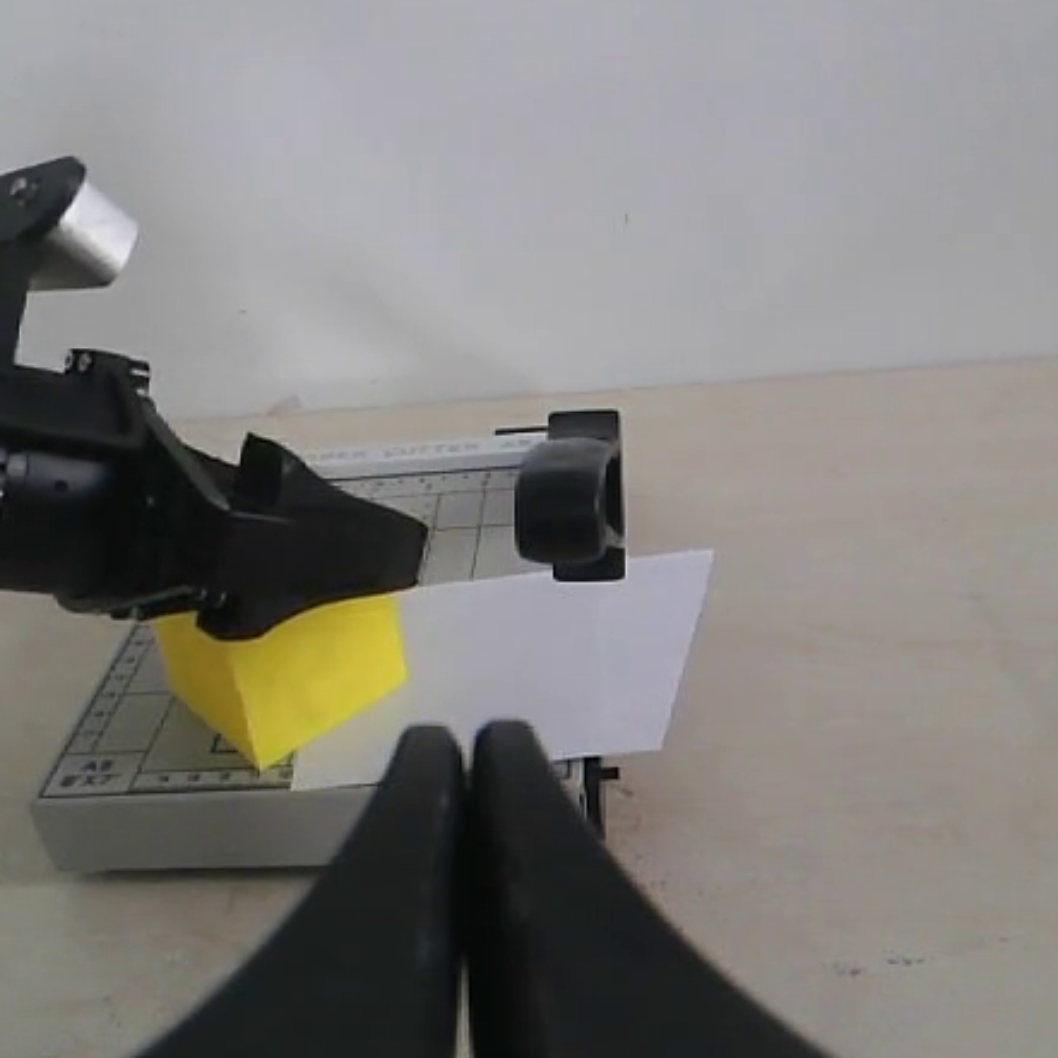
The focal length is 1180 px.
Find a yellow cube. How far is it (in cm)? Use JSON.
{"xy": [270, 691], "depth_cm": 37.3}
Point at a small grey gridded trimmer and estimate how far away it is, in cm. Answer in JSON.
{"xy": [147, 792], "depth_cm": 38.2}
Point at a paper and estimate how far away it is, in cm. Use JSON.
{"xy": [580, 662], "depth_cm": 39.8}
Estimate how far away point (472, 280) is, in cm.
66.8
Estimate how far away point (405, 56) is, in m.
0.608
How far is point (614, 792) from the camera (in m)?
0.407
